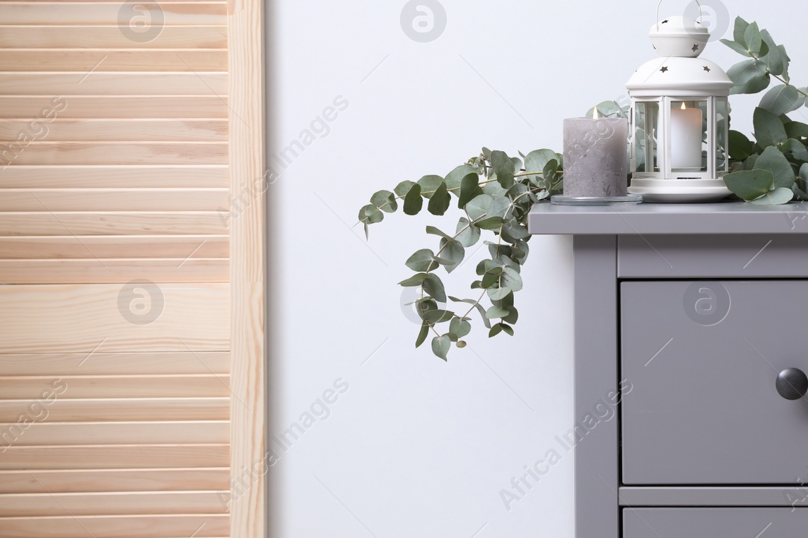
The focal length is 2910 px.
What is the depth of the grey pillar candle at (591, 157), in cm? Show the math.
Endpoints: (595, 118), (595, 197)
Physical size ≈ 8.6 cm
Apparent size = 197 − 118 = 79 px
Depth = focal length × physical size ÷ apparent size = 2910 × 8.6 ÷ 79 = 316.8 cm
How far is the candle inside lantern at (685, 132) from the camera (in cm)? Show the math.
Endpoints: (686, 101), (688, 170)
Physical size ≈ 7.9 cm
Apparent size = √((688 − 686)² + (170 − 101)²) = 69 px
Depth = focal length × physical size ÷ apparent size = 2910 × 7.9 ÷ 69 = 333.2 cm
